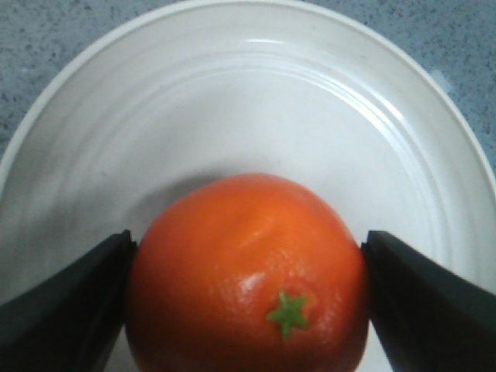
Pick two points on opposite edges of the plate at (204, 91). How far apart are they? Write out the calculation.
Real size ≈ 18.0 cm
Opposite edges: (6, 151), (476, 143)
Size in pixels = √((476 − 6)² + (151 − 143)²) = 470 px
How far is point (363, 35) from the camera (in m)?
0.165
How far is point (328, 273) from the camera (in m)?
0.091
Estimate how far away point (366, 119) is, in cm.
18.2
